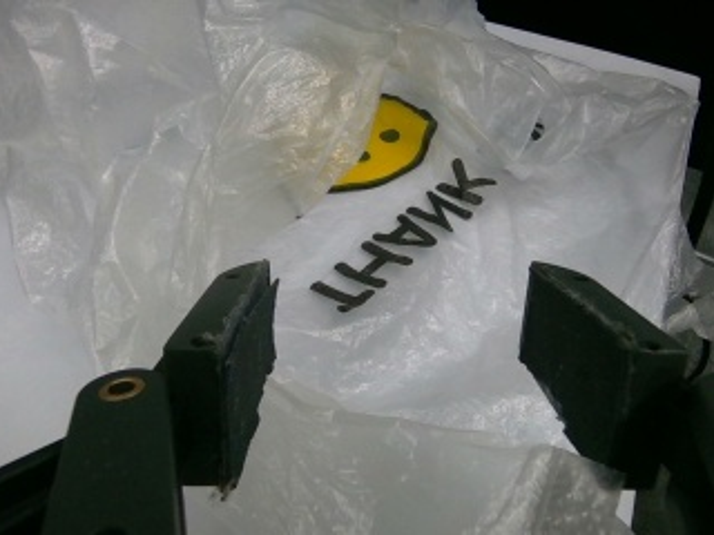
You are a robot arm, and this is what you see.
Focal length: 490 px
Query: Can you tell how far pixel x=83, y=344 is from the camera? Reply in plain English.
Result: Around 18.4 centimeters.
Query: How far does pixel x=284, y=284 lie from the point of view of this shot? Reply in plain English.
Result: I'd say 21.0 centimeters.
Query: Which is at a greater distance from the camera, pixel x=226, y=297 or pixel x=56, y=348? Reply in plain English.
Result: I think pixel x=56, y=348.
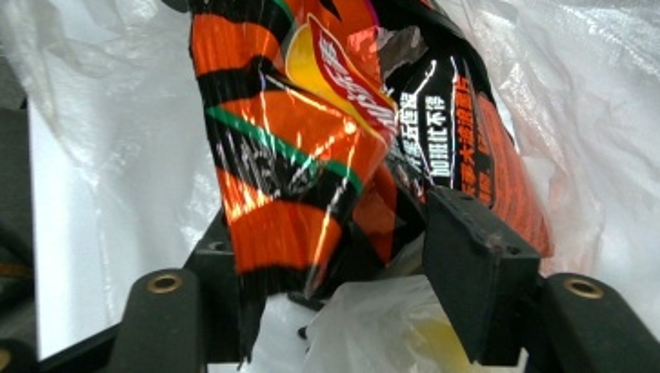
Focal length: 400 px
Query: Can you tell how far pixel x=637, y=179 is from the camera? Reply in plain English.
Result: Around 30.4 centimeters.
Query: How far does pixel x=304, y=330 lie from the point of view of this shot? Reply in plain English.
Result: I'd say 18.7 centimeters.
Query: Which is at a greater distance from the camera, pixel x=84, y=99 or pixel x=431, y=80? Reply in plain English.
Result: I think pixel x=84, y=99.
